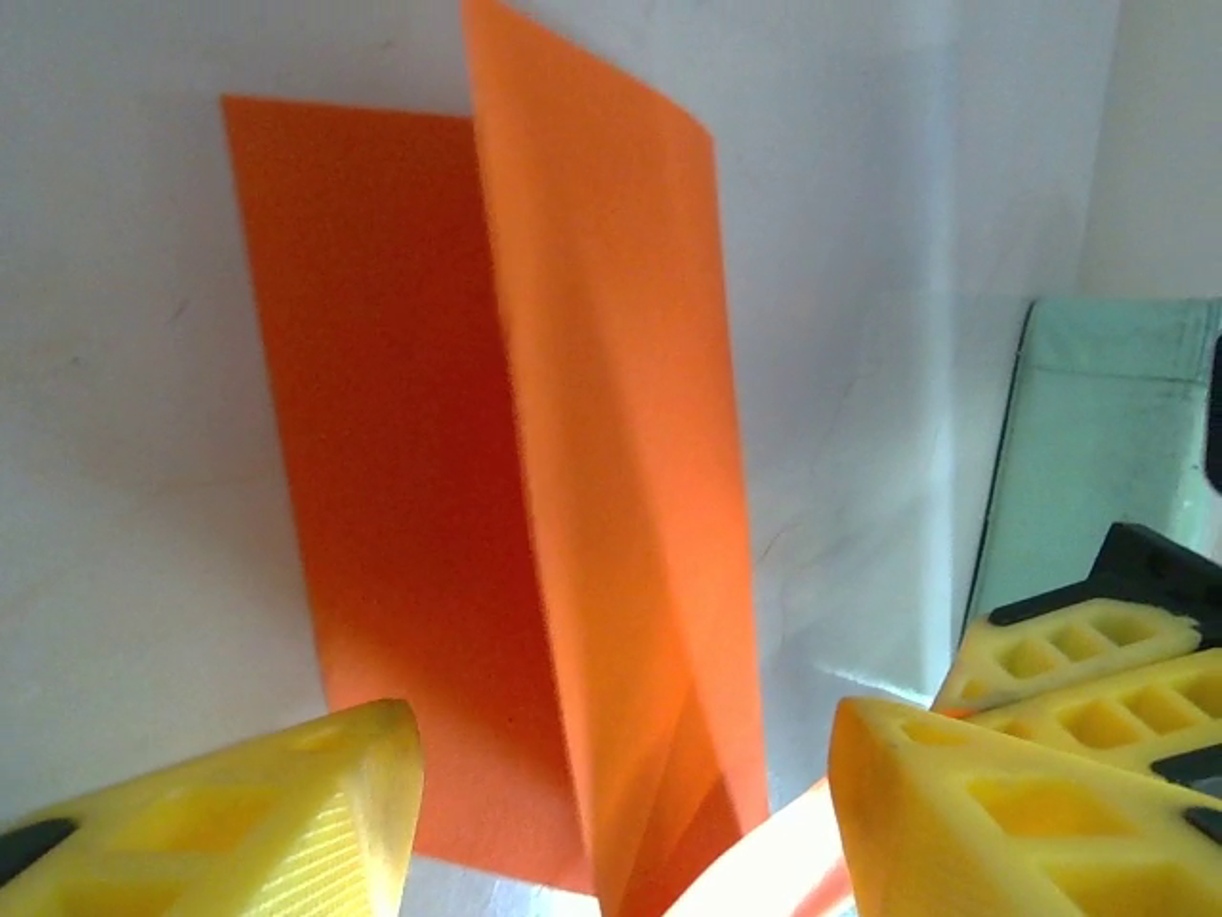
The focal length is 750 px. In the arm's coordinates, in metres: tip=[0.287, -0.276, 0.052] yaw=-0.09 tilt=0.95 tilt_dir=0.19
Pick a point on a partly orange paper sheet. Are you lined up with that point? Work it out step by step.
Partly orange paper sheet: pixel (520, 505)
Going straight down, the gripper lands at: (439, 657)
Error right in the image ≈ 0.017 m
Error up in the image ≈ 0.021 m
Image right, in the arm's axes = (cos(yaw), sin(yaw)) = (cos(-0.09), sin(-0.09)) = (0.996, -0.090)
Image up, in the arm's axes = (-sin(yaw), cos(yaw)) = (0.090, 0.996)
Move = error right · image right + error up · image up = 0.017 · (0.996, -0.090) + 0.021 · (0.090, 0.996) = (0.019, 0.019) m
Goal = tip + move = (0.287, -0.276) + (0.019, 0.019) = (0.306, -0.257) m
Length of the move = √(0.019² + 0.019²) = 0.027 m
Lined up (within 0.02 m)? 0.027 ≥ 0.02, so no
